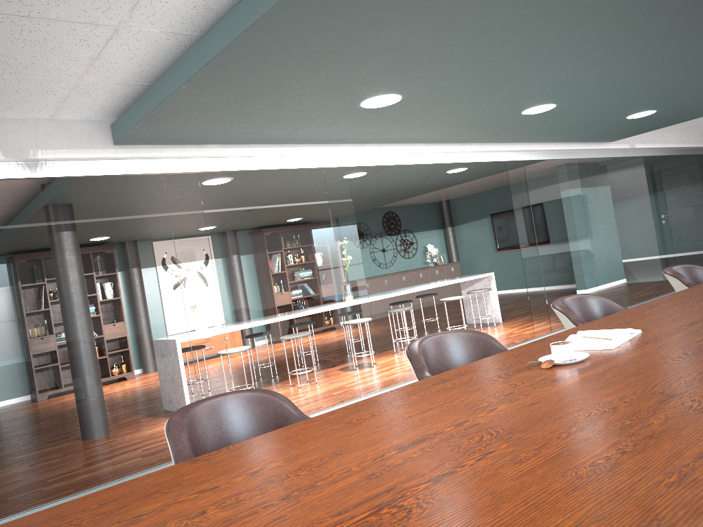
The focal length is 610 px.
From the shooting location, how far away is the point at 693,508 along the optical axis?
2.62 feet

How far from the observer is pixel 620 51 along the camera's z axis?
3.39 metres

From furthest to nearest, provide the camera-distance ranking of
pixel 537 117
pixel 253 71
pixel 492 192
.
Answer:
1. pixel 492 192
2. pixel 537 117
3. pixel 253 71

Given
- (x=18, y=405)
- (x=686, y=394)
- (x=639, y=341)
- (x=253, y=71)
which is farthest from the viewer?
(x=18, y=405)

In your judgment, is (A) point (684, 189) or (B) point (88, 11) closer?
(B) point (88, 11)

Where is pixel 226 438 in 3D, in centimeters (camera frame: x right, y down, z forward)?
(-38, 54, 186)

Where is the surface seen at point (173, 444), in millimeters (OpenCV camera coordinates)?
(-490, 499, 1674)

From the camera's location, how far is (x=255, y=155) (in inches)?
167

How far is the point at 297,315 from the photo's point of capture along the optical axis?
14.4 feet

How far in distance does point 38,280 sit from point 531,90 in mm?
3206

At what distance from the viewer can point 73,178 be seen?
3557 mm

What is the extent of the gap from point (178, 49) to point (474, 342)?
1840mm

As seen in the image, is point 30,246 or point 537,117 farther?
point 537,117

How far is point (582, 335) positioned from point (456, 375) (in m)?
0.49

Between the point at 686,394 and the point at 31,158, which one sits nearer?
the point at 686,394

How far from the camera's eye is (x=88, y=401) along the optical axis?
3.48 metres

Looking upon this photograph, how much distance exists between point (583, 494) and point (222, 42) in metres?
2.15

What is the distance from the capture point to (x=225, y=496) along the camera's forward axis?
3.74 ft

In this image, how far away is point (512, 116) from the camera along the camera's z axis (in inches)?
186

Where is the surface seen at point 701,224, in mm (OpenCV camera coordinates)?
(4970, -550, 8634)

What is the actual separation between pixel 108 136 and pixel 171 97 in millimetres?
923

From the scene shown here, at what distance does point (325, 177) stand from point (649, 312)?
9.03 ft

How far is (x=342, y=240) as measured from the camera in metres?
4.73
